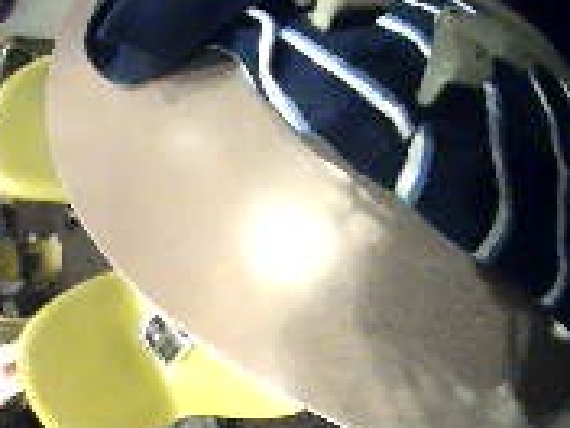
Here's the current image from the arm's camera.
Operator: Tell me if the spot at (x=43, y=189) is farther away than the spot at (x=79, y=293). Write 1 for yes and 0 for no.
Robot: 0
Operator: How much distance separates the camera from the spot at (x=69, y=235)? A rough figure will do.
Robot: Approx. 68 inches.
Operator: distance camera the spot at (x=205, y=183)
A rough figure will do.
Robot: Approx. 5 inches.
